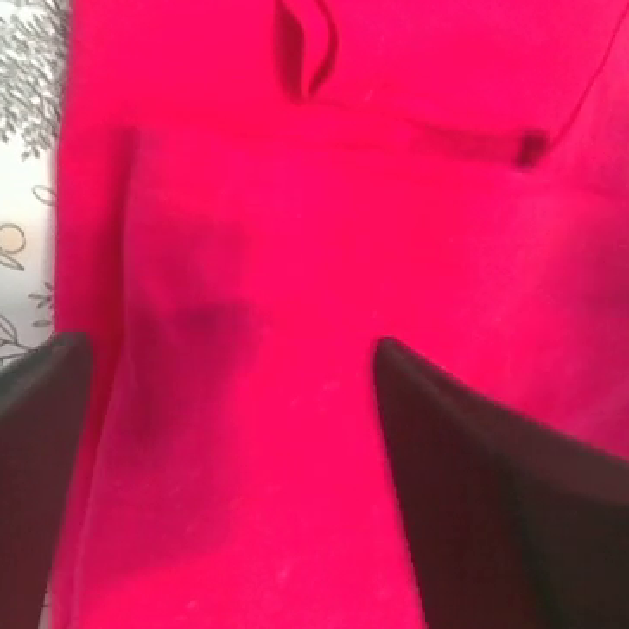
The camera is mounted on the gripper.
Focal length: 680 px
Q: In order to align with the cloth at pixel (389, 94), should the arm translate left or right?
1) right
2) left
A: 1) right
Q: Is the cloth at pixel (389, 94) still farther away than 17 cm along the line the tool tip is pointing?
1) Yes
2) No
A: 2) No
